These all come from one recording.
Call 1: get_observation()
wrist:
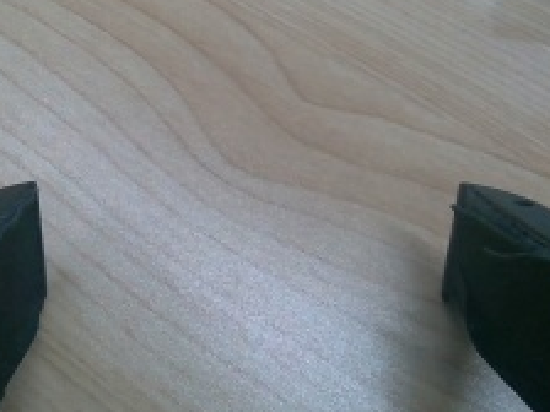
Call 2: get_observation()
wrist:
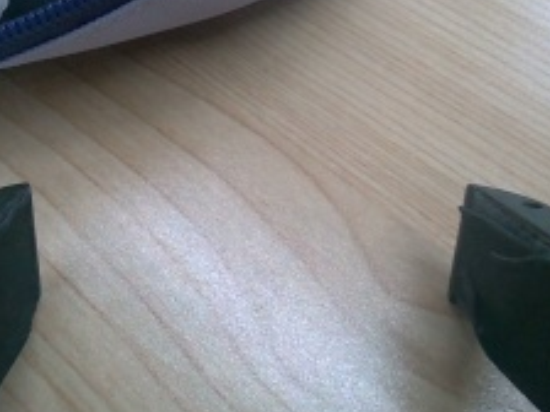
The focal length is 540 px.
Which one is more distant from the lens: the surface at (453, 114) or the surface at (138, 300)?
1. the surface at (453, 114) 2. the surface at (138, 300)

1

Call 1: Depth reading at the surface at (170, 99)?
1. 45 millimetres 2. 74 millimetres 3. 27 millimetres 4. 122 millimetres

4

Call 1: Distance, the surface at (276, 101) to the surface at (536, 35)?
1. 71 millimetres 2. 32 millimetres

1

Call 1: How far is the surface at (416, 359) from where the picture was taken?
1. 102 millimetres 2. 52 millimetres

1

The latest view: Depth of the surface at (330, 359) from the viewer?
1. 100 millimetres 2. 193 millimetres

1

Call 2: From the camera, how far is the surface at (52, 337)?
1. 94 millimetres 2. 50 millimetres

1

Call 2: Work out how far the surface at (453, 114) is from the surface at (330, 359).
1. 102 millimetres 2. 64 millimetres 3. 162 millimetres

2

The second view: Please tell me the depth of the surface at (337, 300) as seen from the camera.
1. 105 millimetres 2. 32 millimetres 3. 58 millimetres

1

